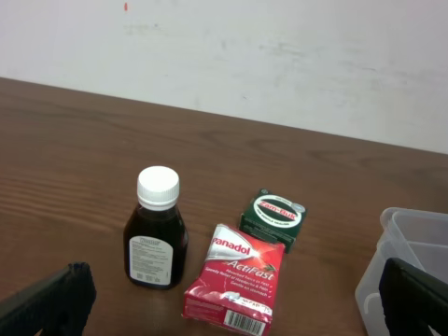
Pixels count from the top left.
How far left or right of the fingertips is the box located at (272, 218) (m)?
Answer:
From here, 0.046 m to the right.
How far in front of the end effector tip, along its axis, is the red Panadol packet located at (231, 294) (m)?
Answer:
Around 0.098 m to go.
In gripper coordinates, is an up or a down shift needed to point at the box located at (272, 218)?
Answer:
In the tool frame, the vertical direction toward the box located at (272, 218) is down.
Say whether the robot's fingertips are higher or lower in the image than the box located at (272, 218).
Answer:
In the image, the robot's fingertips appear lower than the box located at (272, 218).
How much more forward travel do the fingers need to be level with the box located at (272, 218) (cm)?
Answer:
It's 20.3 cm.
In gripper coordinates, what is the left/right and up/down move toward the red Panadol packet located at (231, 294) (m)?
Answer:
It's 0.001 m to the right and 0.120 m down.
